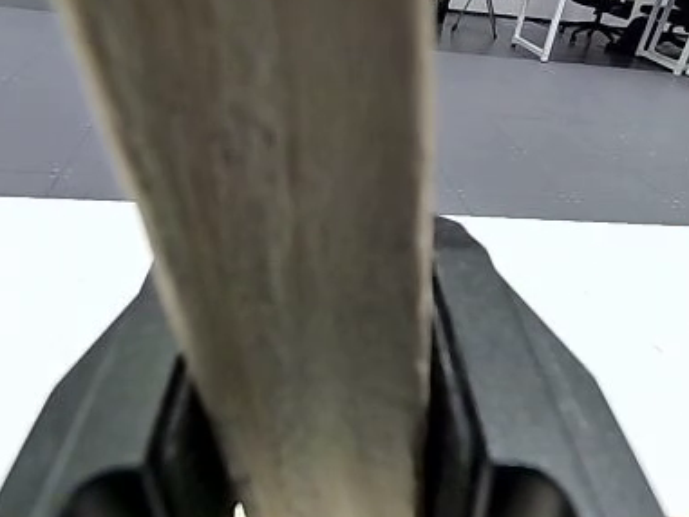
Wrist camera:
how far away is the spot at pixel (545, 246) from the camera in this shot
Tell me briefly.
About 415 millimeters from the camera.

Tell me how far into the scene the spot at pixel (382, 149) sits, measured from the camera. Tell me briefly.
Its depth is about 51 millimeters.

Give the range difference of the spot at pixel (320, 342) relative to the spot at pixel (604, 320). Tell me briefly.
About -295 millimeters.

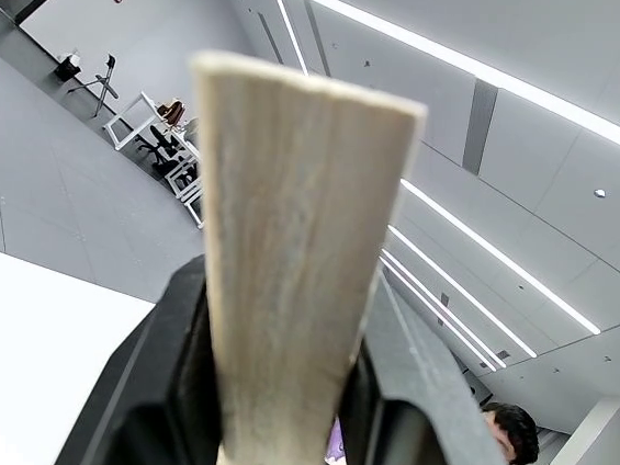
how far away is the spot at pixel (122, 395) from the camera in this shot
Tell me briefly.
About 52 millimeters from the camera.

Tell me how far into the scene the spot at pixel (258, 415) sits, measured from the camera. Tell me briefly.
Its depth is about 65 millimeters.

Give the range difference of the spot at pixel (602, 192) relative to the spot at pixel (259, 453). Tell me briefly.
About 1886 millimeters.

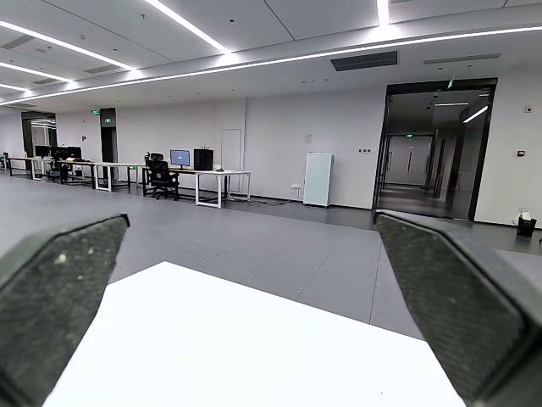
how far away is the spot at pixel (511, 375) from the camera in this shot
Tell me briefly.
About 55 millimeters from the camera.

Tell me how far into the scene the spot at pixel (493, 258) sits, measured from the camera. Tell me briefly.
Its depth is about 61 millimeters.

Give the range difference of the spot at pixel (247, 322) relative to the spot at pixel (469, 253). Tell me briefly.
About 346 millimeters.

